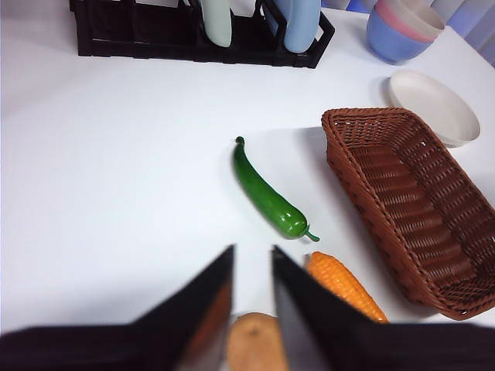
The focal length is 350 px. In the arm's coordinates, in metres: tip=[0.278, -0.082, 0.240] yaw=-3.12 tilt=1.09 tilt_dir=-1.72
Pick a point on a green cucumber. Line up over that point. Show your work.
Green cucumber: pixel (267, 194)
Going straight down, the gripper lands: below the picture
Error right in the picture: about 0.075 m
Error up in the picture: about 0.190 m
Picture right, in the arm's axes = (cos(yaw), sin(yaw)) = (cos(-3.12), sin(-3.12)) = (-1.000, -0.022)
Picture up, in the arm's axes = (-sin(yaw), cos(yaw)) = (0.022, -1.000)
Move = error right * picture right + error up * picture up = 0.075 * (-1.000, -0.022) + 0.190 * (0.022, -1.000) = (-0.071, -0.192) m
Target = tip + move = (0.278, -0.082) + (-0.071, -0.192) = (0.207, -0.274) m
Distance to move = sqrt((-0.071)^2 + (-0.192)^2) = 0.205 m
Lined up before moving (within 0.02 m)? 0.205 >= 0.02, so no
